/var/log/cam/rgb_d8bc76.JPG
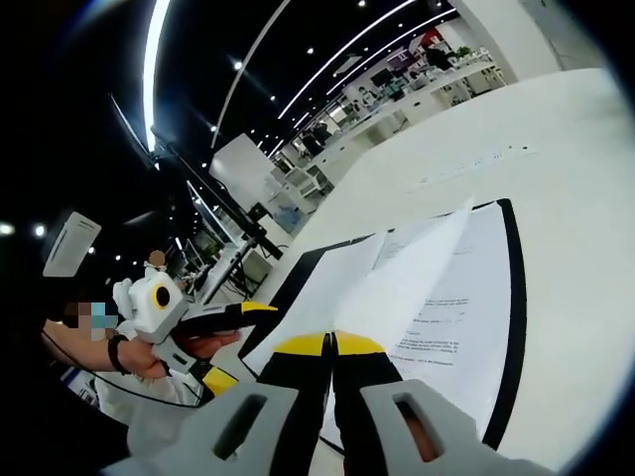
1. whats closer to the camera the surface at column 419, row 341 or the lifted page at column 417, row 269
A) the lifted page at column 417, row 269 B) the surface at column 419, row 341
B) the surface at column 419, row 341
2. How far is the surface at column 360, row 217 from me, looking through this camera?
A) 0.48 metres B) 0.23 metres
A) 0.48 metres
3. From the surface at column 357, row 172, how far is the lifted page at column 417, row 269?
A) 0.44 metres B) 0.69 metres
B) 0.69 metres
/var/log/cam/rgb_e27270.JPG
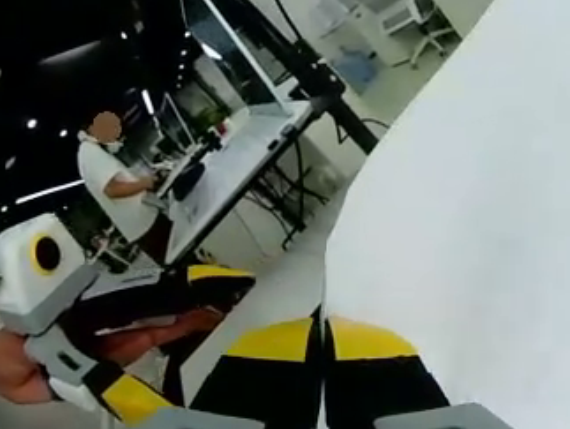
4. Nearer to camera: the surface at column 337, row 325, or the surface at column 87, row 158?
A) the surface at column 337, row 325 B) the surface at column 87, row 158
A) the surface at column 337, row 325
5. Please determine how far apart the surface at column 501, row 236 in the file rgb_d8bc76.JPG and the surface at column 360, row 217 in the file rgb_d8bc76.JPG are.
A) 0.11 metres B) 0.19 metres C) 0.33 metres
C) 0.33 metres
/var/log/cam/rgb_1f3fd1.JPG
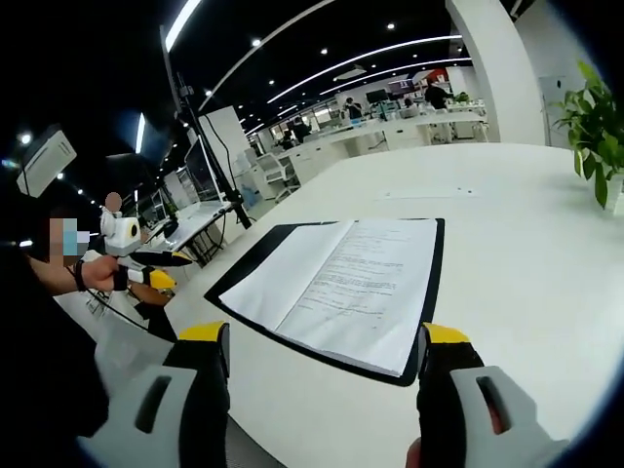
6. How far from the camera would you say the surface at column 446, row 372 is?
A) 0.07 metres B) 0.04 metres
A) 0.07 metres
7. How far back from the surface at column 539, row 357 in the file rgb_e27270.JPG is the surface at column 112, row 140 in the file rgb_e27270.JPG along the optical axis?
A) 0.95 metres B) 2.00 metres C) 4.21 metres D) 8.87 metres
B) 2.00 metres
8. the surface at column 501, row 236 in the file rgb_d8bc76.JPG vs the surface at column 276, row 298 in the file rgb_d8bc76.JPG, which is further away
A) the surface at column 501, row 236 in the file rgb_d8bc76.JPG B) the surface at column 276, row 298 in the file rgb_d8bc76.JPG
B) the surface at column 276, row 298 in the file rgb_d8bc76.JPG
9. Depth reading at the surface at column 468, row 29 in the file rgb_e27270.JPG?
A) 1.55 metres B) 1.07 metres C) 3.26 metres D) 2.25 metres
D) 2.25 metres
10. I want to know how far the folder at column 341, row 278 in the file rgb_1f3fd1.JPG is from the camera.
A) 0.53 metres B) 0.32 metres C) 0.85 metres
B) 0.32 metres
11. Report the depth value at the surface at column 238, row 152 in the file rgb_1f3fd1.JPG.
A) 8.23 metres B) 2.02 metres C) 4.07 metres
C) 4.07 metres
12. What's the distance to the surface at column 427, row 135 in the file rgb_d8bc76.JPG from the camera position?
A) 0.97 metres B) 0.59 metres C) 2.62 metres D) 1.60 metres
B) 0.59 metres
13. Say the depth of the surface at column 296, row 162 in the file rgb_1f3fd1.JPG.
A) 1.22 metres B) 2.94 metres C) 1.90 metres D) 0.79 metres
B) 2.94 metres
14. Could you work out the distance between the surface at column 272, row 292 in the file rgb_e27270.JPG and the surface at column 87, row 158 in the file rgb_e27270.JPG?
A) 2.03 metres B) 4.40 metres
A) 2.03 metres
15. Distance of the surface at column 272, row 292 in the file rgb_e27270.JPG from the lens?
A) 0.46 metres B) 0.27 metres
A) 0.46 metres
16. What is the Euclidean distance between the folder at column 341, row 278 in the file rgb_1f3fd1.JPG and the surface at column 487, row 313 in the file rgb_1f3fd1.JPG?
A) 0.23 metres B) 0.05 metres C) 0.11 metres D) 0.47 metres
A) 0.23 metres
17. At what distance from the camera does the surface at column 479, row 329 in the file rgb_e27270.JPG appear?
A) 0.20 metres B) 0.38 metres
A) 0.20 metres
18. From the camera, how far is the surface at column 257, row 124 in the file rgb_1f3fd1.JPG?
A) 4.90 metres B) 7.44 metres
A) 4.90 metres
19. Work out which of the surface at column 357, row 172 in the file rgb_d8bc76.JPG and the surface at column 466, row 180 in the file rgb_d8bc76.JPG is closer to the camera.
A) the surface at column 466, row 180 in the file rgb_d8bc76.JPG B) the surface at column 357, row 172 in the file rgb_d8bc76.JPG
A) the surface at column 466, row 180 in the file rgb_d8bc76.JPG
